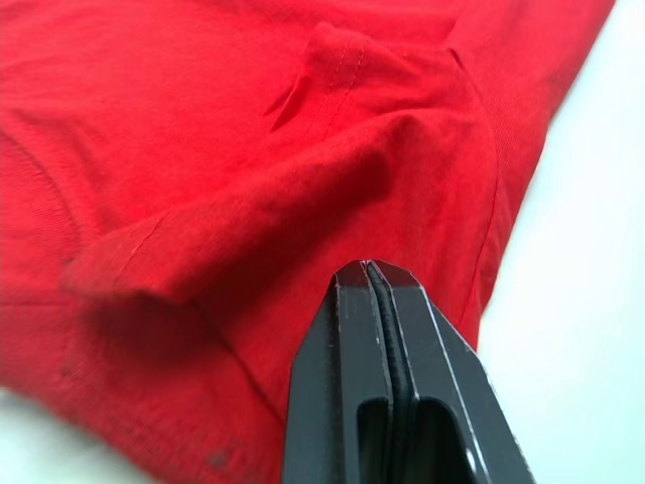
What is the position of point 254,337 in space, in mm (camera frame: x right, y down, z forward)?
(-15, 22, 90)

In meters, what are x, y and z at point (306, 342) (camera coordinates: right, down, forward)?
(-0.003, 0.017, 0.065)

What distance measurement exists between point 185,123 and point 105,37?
87mm

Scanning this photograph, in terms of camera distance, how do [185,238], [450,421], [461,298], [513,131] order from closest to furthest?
[450,421] < [185,238] < [461,298] < [513,131]

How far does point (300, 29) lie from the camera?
0.168 meters

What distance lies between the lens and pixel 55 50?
178 millimetres

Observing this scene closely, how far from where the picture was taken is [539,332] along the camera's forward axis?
4.16 inches

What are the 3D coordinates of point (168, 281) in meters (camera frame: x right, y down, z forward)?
(-0.029, 0.008, 0.075)

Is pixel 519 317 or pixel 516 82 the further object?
pixel 516 82

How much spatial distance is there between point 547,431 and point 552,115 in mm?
112

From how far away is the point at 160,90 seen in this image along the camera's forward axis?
0.156m

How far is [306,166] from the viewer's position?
9.9 cm

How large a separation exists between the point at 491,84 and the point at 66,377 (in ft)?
0.523

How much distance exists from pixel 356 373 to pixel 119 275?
0.049m

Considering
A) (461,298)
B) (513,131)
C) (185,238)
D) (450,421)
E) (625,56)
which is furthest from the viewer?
(625,56)

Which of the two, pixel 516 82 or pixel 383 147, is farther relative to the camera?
pixel 516 82

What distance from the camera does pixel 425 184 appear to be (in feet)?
0.383

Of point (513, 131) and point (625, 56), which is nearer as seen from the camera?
point (513, 131)

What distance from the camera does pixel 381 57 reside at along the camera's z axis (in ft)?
0.472

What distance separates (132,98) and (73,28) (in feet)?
0.247

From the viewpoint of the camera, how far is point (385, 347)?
0.065 metres

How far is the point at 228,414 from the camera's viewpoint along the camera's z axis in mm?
81
